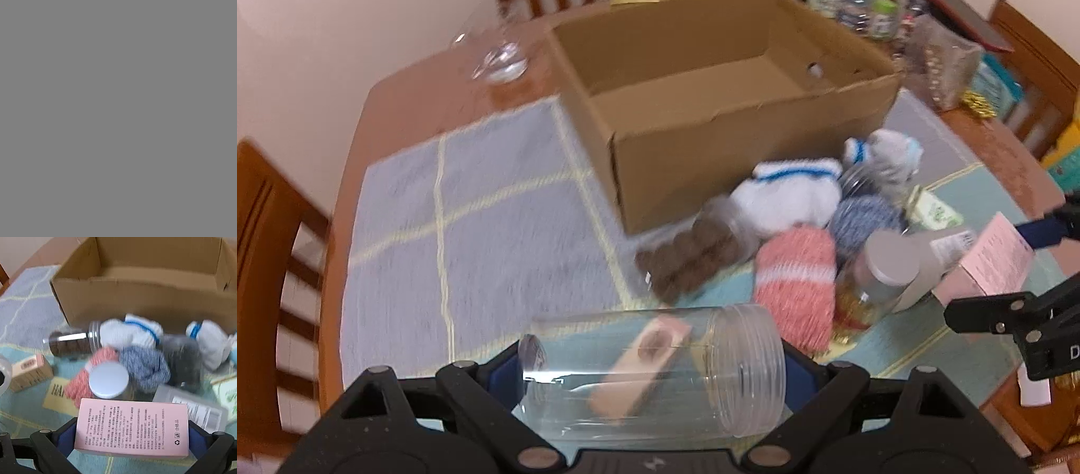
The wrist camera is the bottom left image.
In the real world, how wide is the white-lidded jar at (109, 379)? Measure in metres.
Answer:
Approximately 0.039m.
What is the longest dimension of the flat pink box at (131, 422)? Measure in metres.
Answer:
Approximately 0.068m.
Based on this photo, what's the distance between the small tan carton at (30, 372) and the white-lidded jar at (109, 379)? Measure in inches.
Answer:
Approximately 5.9in.
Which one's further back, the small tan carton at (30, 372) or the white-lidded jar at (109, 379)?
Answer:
The small tan carton.
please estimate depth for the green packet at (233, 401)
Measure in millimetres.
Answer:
Approximately 236mm.
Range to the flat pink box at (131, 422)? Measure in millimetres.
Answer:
Approximately 118mm.
